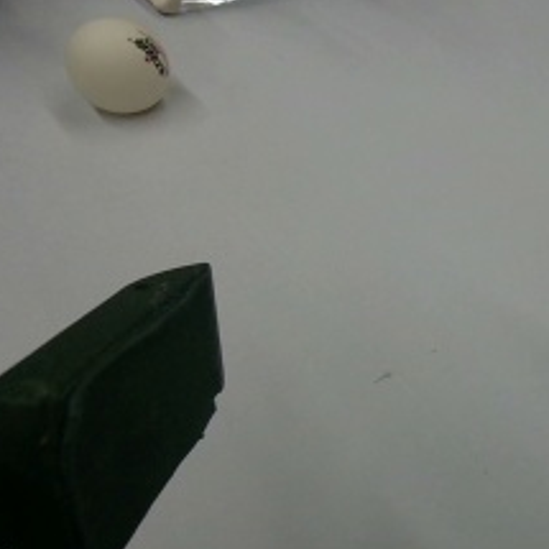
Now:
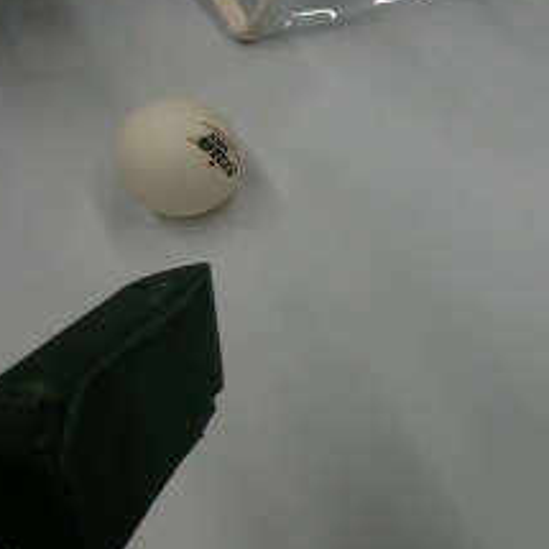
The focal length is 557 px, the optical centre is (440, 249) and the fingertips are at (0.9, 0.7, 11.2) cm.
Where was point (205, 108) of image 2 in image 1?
[139, 25]
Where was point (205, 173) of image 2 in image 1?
[142, 70]
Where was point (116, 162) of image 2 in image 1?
[67, 64]
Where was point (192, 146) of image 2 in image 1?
[131, 45]
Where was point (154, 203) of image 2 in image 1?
[99, 98]
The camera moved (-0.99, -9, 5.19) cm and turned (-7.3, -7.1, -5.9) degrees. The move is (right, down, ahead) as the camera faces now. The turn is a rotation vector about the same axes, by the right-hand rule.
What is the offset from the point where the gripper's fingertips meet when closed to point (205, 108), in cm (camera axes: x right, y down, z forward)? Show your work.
Same point in image 1: (139, 25)
Lens distortion: small
Corrected for the turn = (139, 25) rotated by (7.3, 7.1, 5.9) degrees = (235, -74)
Disparity in y = -74 - 108 = -182 px
Pixels from centre = -74 - 249 = -323 px
Depth = (focal length * move down - pixels from centre * move ahead) / disparity = (557 * (-9) - (-323) * 5.19) / (-182) = (-5013 - (-1676.37)) / (-182) = -3336.63 / (-182) = 18.3 cm
Right of the camera = (x - centre x) * depth / focal length = (205 - 440) * 18.3 / 557 = -7.7 cm
Down from the camera = (y - centre y) * depth / focal length = (108 - 249) * 18.3 / 557 = -4.6 cm
Offset = (right, down, depth) - fingertips = (-7.7, -4.6, 18.3) - (0.9, 0.7, 11.2) = (-8.6, -5.3, 7.1) cm
Would the fingertips close on that exact spot? no
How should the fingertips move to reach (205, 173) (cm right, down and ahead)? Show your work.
Same point in image 1: (142, 70)
Lens distortion: small
Corrected for the turn = (142, 70) rotated by (7.3, 7.1, 5.9) degrees = (236, -26)
Disparity in y = -26 - 173 = -199 px
Pixels from centre = -26 - 249 = -275 px
Depth = (focal length * move down - pixels from centre * move ahead) / disparity = (557 * (-9) - (-275) * 5.19) / (-199) = (-5013 - (-1427.25)) / (-199) = -3585.75 / (-199) = 18.0 cm
Right of the camera = (x - centre x) * depth / focal length = (205 - 440) * 18.0 / 557 = -7.6 cm
Down from the camera = (y - centre y) * depth / focal length = (173 - 249) * 18.0 / 557 = -2.5 cm
Offset = (right, down, depth) - fingertips = (-7.6, -2.5, 18.0) - (0.9, 0.7, 11.2) = (-8.5, -3.2, 6.8) cm
Would the fingertips close on that exact spot? no
